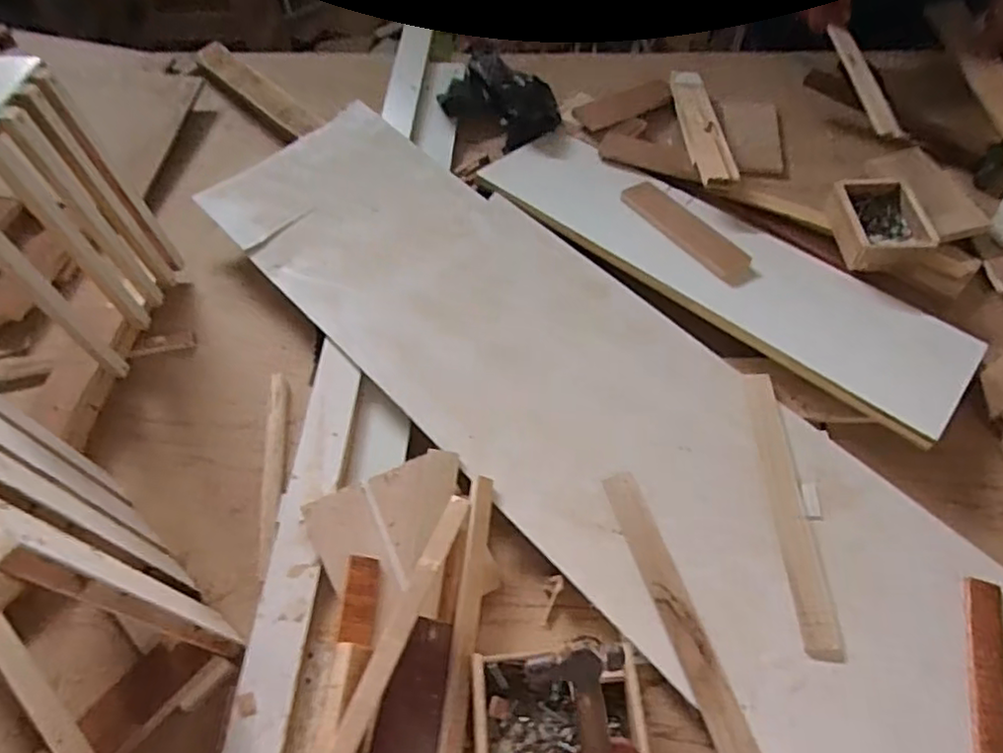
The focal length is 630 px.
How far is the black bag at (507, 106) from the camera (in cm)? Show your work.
Endpoints: (466, 64), (560, 125)
Physical size ≈ 17.4 cm
Apparent size = √((560 − 466)² + (125 − 64)²) = 112 px
Distance from the camera = focal length × physical size ÷ apparent size = 630 × 17.4 ÷ 112 = 97.9 cm
